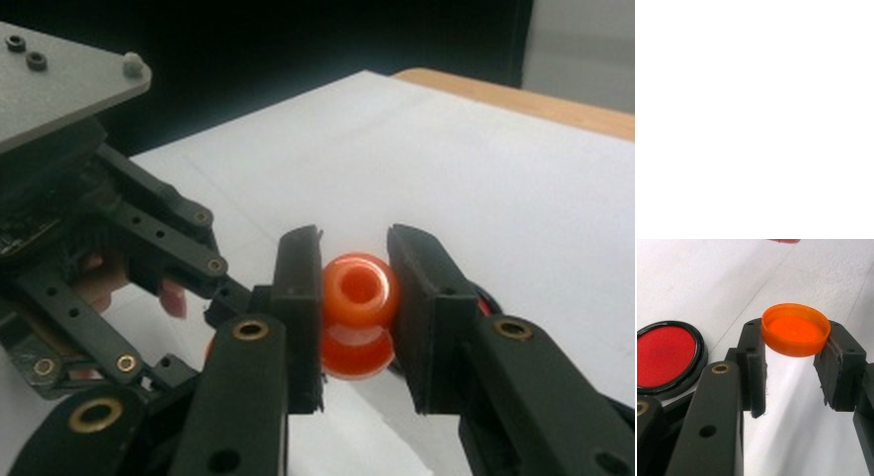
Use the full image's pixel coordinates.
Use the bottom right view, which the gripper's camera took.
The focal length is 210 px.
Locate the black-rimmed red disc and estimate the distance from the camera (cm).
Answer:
(660, 358), 17.1 cm

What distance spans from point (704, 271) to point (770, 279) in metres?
0.075

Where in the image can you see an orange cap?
(794, 330)

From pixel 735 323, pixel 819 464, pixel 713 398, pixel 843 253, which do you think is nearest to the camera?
pixel 713 398

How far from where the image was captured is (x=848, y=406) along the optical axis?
84 millimetres

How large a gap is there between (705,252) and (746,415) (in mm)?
206

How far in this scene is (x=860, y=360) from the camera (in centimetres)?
7.5

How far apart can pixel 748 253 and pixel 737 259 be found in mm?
17

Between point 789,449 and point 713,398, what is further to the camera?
point 789,449

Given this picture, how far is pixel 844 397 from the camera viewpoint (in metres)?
0.082

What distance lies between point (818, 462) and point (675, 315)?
174 mm

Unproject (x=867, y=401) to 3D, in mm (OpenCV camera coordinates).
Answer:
(39, 15, 71)

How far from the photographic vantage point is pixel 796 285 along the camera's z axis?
214mm

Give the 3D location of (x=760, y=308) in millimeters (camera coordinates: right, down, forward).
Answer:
(6, -46, 203)

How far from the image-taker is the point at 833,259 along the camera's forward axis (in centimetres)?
23.1

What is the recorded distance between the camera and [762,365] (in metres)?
0.079

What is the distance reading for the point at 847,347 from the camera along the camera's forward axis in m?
0.079

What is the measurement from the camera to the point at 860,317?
184mm

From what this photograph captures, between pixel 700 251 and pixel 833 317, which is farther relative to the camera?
pixel 700 251
